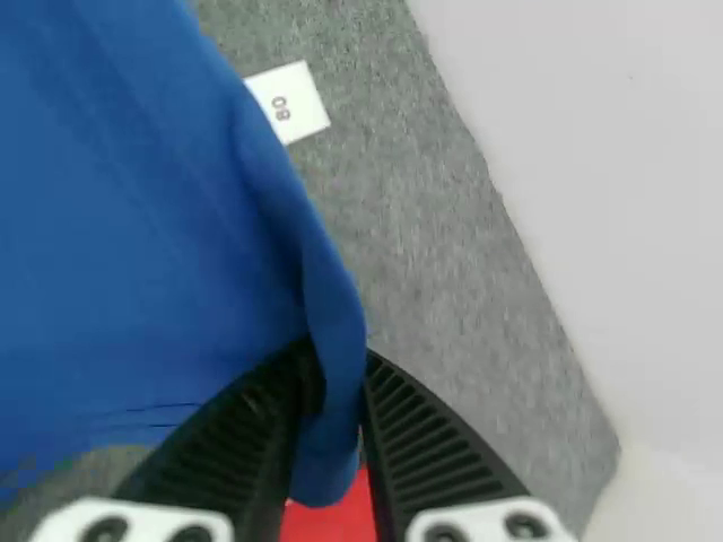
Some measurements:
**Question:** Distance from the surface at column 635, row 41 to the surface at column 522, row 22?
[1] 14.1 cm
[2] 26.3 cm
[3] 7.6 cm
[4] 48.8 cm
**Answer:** [3]

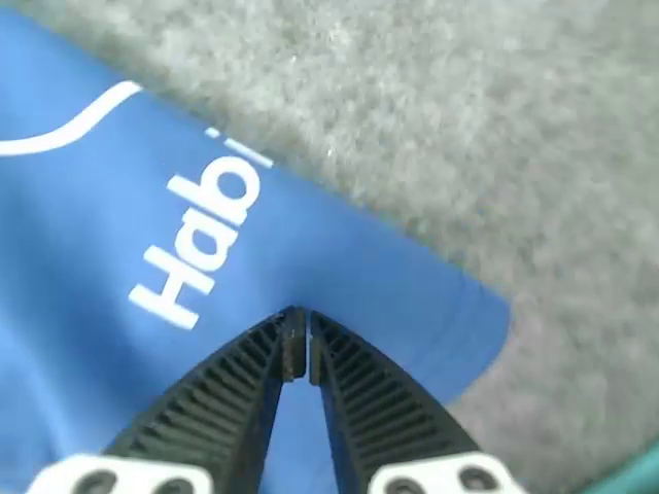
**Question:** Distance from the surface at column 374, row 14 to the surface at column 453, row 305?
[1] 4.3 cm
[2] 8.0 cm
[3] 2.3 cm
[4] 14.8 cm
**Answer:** [2]

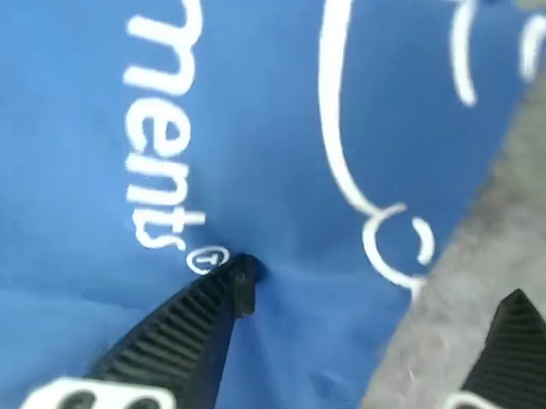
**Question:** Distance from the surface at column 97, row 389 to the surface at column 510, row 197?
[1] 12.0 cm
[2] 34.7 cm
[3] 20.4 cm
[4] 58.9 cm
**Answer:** [1]

